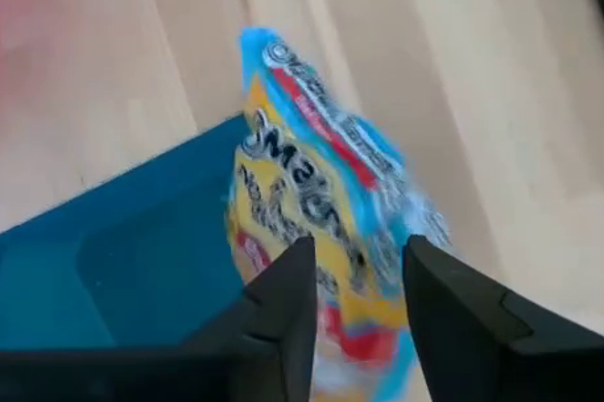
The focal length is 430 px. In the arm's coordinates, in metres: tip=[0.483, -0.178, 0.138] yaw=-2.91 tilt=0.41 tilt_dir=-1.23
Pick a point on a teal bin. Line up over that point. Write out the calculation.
Teal bin: pixel (110, 274)
Where the gripper would land: (354, 234)
Offset right in the picture ≈ -0.144 m
Offset up in the picture ≈ -0.025 m
Picture right, in the arm's axes = (cos(yaw), sin(yaw)) = (cos(-2.91), sin(-2.91)) = (-0.973, -0.230)
Picture up, in the arm's axes = (-sin(yaw), cos(yaw)) = (0.230, -0.973)
Move = offset right × picture right + offset up × picture up = -0.144 × (-0.973, -0.230) + (-0.025) × (0.230, -0.973) = (0.134, 0.057) m
New position = tip + move = (0.483, -0.178) + (0.134, 0.057) = (0.617, -0.121) m
Length of the move = √(0.134² + 0.057²) = 0.146 m
Lined up to begin with (within 0.02 m)? 0.146 ≥ 0.02, so no
